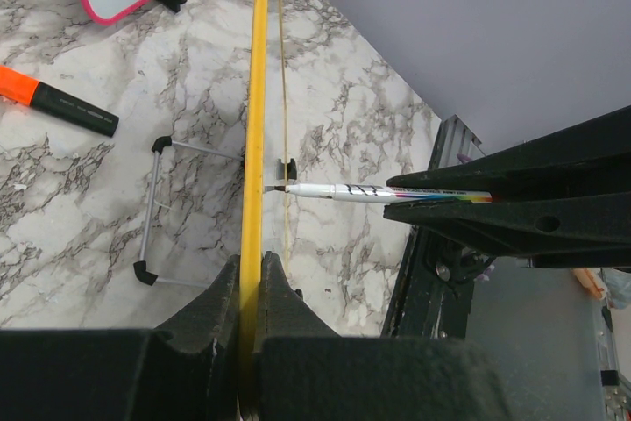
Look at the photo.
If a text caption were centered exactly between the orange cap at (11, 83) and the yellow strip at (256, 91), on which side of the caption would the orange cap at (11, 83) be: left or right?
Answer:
left
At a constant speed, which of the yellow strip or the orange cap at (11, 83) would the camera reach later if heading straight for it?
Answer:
the orange cap
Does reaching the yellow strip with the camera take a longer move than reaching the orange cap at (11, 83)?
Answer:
no
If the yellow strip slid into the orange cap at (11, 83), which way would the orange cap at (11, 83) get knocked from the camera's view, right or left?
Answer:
left
